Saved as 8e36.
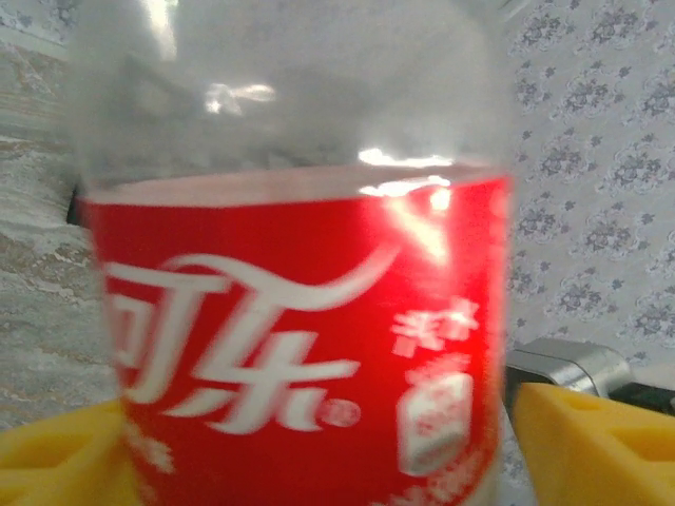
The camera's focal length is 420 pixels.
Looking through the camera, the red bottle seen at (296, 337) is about 51mm away.
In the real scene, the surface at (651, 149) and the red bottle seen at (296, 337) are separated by 594mm, point to point.
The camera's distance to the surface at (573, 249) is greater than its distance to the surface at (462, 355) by 480mm.
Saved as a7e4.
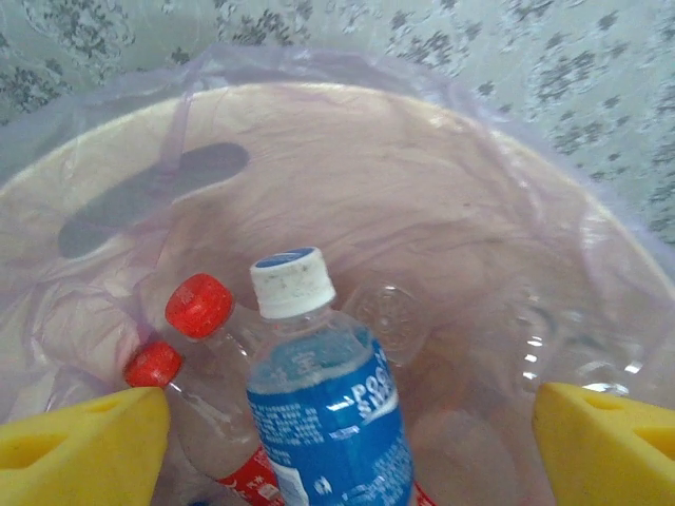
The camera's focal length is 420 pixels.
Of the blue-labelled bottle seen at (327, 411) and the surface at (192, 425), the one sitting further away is the surface at (192, 425).
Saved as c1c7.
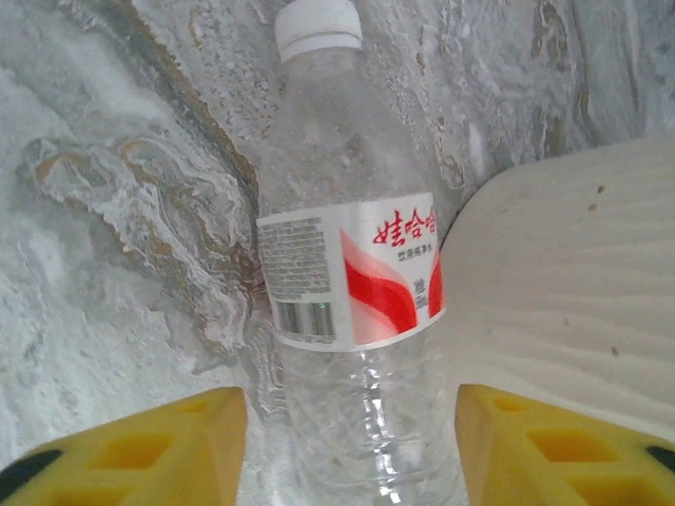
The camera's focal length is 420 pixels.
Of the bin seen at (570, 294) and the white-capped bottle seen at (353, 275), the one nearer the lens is the white-capped bottle.
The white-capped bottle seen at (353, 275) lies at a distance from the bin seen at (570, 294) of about 94mm.
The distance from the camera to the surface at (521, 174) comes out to 233mm.
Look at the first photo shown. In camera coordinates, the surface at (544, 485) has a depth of 80mm.
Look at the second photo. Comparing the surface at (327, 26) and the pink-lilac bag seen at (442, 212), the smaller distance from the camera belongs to the pink-lilac bag seen at (442, 212).
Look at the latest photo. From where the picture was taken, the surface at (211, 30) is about 164mm away.
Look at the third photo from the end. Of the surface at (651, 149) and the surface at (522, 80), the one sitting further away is the surface at (522, 80).
